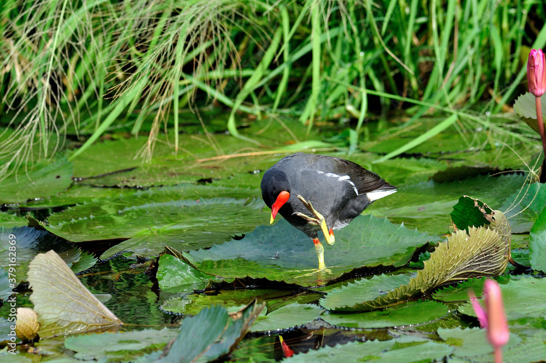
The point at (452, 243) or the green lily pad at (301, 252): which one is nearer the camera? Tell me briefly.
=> The point at (452, 243), it seems.
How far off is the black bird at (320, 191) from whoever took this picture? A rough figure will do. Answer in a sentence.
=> I'd estimate 1.3 meters.
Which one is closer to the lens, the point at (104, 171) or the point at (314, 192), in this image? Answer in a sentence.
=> The point at (314, 192) is in front.
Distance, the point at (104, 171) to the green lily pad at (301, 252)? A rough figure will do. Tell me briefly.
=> Close to 0.7 meters.
